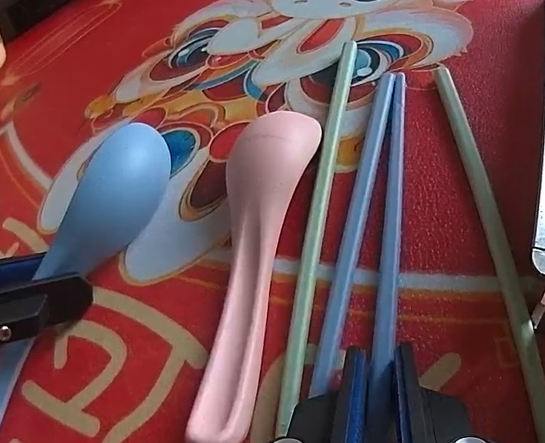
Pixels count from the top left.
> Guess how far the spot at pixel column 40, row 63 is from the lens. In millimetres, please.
Approximately 376 mm.
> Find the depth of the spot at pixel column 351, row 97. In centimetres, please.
Approximately 21.1 cm.
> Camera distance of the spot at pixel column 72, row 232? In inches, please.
Approximately 6.4 in.
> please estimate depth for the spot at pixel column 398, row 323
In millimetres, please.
Approximately 132 mm.
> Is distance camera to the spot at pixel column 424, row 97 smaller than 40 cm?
Yep.
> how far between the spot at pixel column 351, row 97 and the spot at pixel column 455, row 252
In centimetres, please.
Approximately 10.0 cm.
